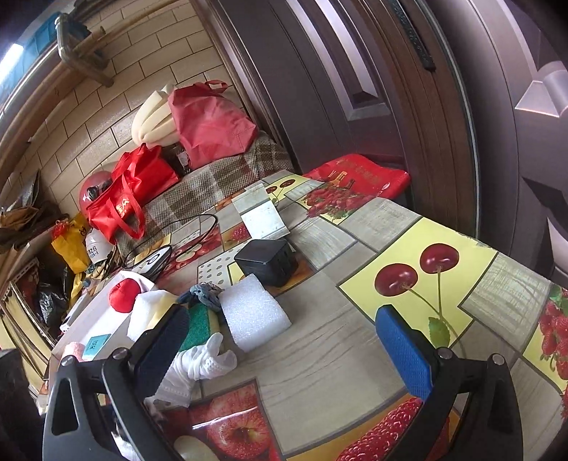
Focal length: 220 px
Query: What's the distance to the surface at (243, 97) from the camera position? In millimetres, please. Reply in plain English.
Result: From the viewpoint of this photo, the surface at (243, 97) is 807 millimetres away.
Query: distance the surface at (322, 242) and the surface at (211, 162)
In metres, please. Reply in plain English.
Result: A straight line from the surface at (322, 242) to the surface at (211, 162) would be 0.583 metres long.
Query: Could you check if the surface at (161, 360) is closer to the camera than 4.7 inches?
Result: yep
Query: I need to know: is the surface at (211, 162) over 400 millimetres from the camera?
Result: yep
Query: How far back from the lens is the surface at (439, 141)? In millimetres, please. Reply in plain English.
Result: Along the camera's viewing axis, the surface at (439, 141) is 250 millimetres out.
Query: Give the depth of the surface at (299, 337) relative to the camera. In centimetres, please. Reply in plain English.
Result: Relative to the camera, the surface at (299, 337) sits at a depth of 17.2 centimetres.
